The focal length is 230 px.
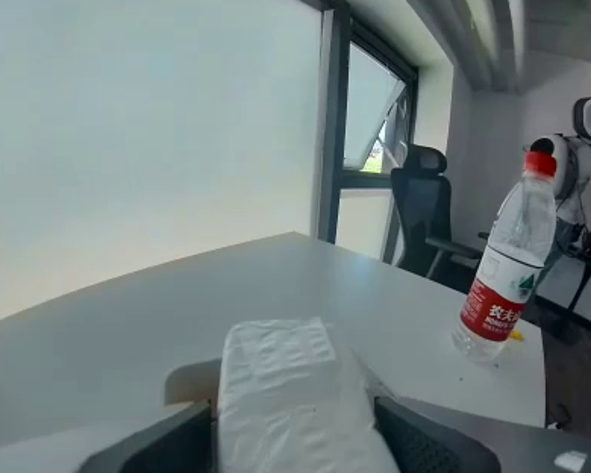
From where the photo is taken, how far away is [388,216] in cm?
187.1

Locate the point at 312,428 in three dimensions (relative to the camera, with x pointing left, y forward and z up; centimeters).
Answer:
(-0.6, 6.3, -6.8)

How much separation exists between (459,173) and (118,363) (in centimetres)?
288.5

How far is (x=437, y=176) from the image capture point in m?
1.297

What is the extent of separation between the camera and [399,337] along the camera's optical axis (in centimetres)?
27.7

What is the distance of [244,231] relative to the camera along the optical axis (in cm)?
98.8

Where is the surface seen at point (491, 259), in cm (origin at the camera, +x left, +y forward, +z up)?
(-20.2, 19.5, -1.4)

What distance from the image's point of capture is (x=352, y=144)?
5.029 ft

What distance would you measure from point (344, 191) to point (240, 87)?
2.635 feet

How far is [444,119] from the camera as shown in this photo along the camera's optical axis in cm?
147.7

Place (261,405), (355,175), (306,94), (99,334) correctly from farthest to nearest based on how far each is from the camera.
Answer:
1. (355,175)
2. (306,94)
3. (99,334)
4. (261,405)

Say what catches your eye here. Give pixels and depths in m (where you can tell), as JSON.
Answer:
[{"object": "clear water bottle", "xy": [505, 279]}, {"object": "white packet", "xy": [296, 423], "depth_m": 0.065}]

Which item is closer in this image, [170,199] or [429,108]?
[170,199]

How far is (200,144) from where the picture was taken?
78.6 cm

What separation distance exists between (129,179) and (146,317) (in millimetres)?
552

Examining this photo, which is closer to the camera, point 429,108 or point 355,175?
point 355,175

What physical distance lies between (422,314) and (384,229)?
1.674 metres

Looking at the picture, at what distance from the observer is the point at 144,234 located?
0.707 m
